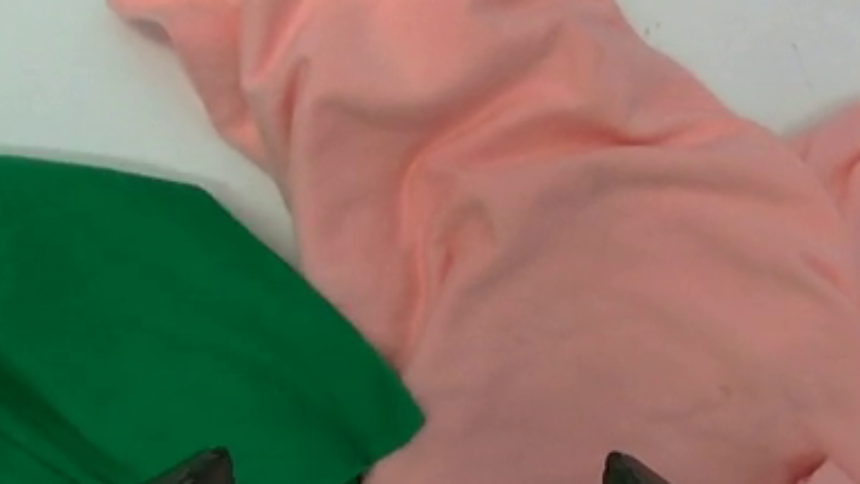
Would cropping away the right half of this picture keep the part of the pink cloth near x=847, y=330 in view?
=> No
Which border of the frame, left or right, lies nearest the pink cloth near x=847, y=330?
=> Right
